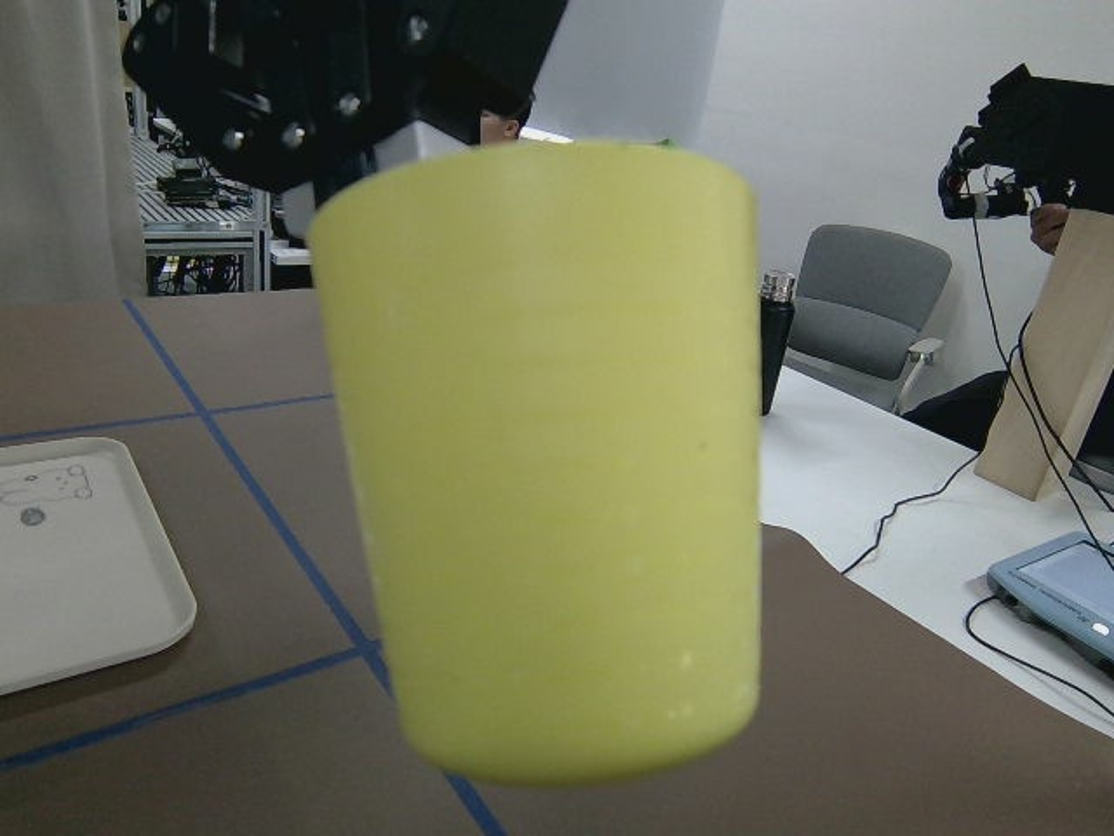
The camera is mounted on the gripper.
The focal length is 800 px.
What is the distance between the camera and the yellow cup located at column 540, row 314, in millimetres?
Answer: 119
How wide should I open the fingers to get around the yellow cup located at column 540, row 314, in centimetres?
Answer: 7.1
